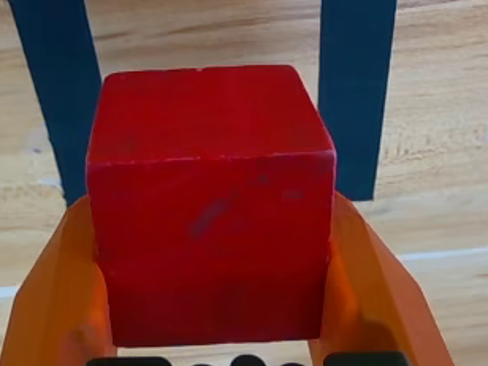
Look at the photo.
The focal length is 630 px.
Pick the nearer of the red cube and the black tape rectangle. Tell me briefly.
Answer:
It looks like the red cube is nearer.
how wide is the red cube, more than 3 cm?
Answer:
Yes.
